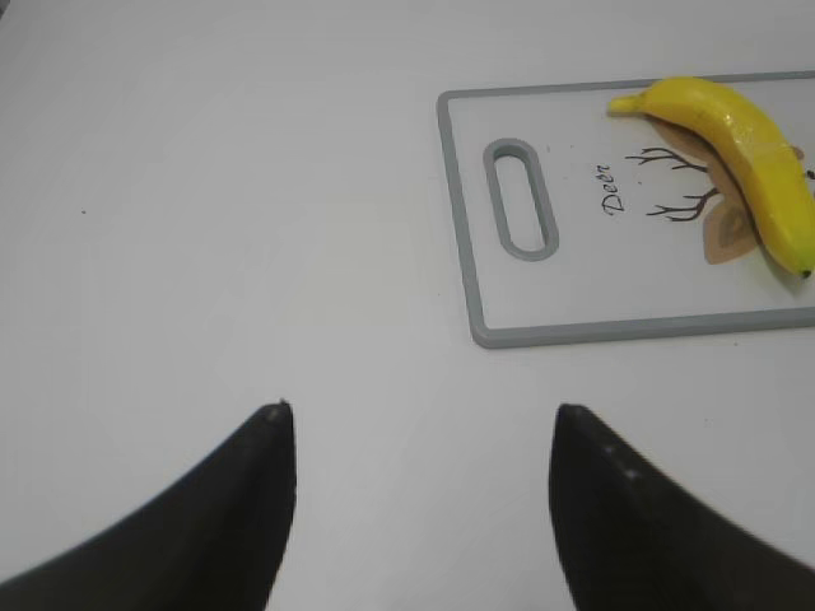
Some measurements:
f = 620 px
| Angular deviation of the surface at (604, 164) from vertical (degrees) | 89 |
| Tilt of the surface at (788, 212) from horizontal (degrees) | 17 |
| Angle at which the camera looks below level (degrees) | 59 |
